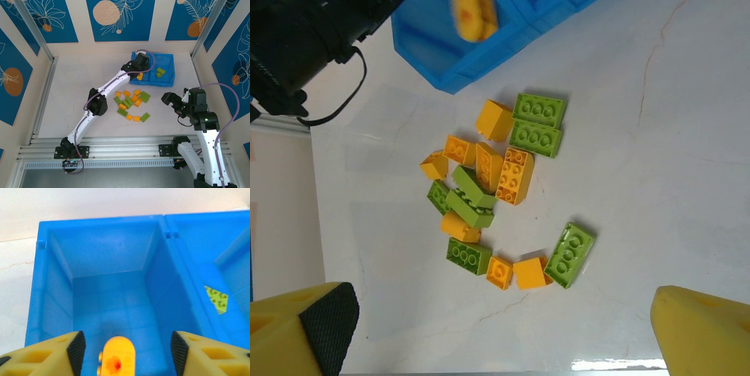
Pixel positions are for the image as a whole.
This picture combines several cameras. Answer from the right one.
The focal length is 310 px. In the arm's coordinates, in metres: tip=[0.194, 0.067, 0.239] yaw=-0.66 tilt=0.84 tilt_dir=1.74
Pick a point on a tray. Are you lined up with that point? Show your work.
Tray: at (431, 49)
Spot straight below the gripper: (668, 239)
Offset right in the image ~ -0.264 m
Offset up in the image ~ 0.237 m
Image right, in the arm's axes = (cos(yaw), sin(yaw)) = (cos(-0.66), sin(-0.66)) = (0.790, -0.613)
Image up, in the arm's axes = (-sin(yaw), cos(yaw)) = (0.613, 0.790)
Move = offset right * image right + offset up * image up = -0.264 * (0.790, -0.613) + 0.237 * (0.613, 0.790) = (-0.063, 0.349) m
New position = tip + move = (0.194, 0.067) + (-0.063, 0.349) = (0.131, 0.416) m
Distance to move = sqrt((-0.063)**2 + 0.349**2) = 0.355 m
Lined up (within 0.02 m)? 0.355 >= 0.02, so no
